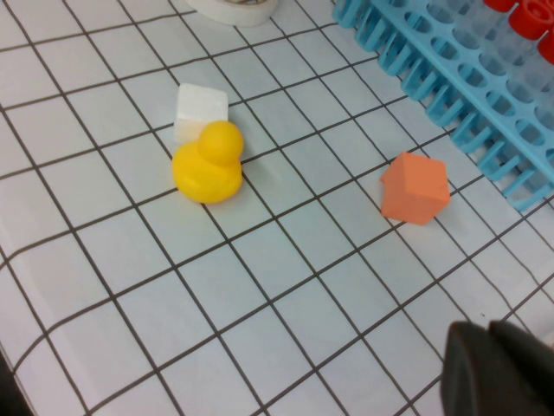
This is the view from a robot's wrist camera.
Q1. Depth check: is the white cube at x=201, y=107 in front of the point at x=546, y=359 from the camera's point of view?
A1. no

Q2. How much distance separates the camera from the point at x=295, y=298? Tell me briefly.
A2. I'd say 33.2 cm.

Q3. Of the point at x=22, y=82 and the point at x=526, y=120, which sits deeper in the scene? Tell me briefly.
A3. Farther: the point at x=526, y=120

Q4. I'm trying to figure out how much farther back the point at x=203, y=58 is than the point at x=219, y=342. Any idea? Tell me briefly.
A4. The point at x=203, y=58 sits 11.2 cm further back.

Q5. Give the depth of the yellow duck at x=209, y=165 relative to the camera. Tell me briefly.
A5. 33.4 cm or so.

